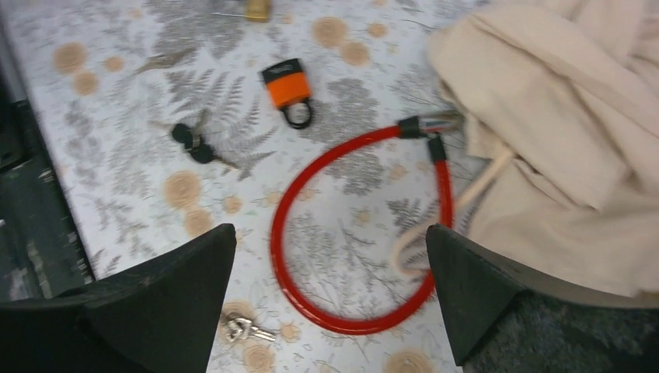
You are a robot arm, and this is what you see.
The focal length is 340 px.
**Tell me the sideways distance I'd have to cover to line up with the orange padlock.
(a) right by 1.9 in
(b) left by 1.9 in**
(b)

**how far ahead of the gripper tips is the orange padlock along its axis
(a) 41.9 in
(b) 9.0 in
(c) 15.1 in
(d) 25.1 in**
(b)

